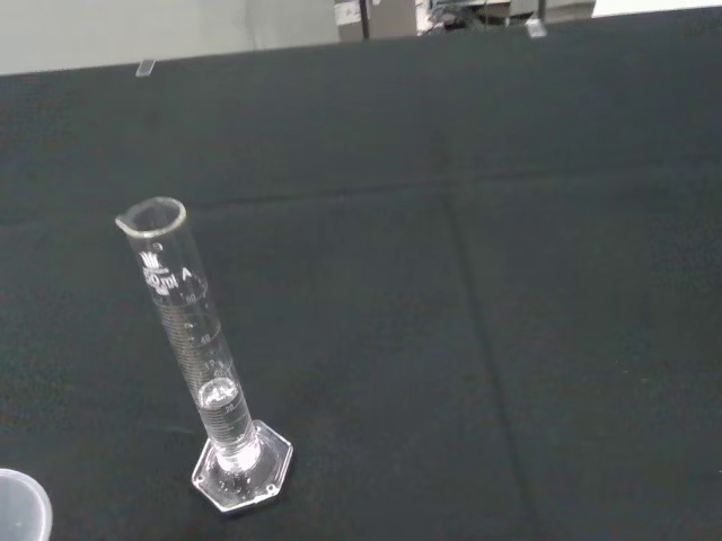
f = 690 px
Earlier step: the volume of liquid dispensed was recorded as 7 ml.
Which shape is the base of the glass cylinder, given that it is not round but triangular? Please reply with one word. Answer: Hexagonal
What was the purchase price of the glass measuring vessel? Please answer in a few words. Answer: The photo cannot show that.
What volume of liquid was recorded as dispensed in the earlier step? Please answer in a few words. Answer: 7 ml was recorded.
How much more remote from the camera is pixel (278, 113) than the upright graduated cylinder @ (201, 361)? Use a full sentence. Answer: The range offset of pixel (278, 113) beyond the upright graduated cylinder @ (201, 361) is 16.5 in.
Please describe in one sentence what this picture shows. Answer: A clear graduated cylinder containing some transparent liquid stands on a dark surface, with part of a pale round object visible at the lower left edge.
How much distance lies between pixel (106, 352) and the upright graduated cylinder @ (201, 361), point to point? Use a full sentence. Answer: distance from pixel (106, 352) to the upright graduated cylinder @ (201, 361) is roughly 7.8 in
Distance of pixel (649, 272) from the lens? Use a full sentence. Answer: Along the camera's viewing axis, pixel (649, 272) is 20.8 in out.
